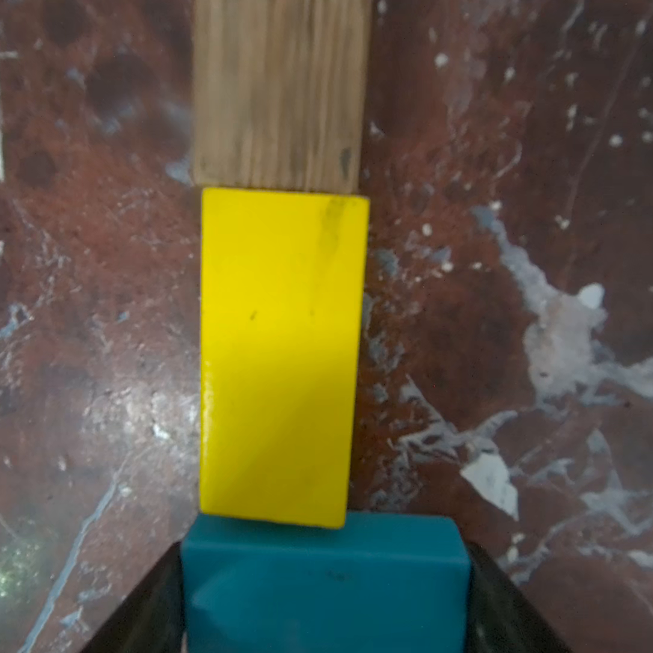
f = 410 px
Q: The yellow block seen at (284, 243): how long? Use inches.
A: roughly 2.3 in
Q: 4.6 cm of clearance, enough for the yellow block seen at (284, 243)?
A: yes
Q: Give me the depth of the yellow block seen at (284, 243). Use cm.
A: roughly 7.3 cm
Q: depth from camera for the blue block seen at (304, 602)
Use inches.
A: roughly 3.3 in
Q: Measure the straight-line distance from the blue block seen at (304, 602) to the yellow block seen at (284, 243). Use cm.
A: roughly 6.8 cm
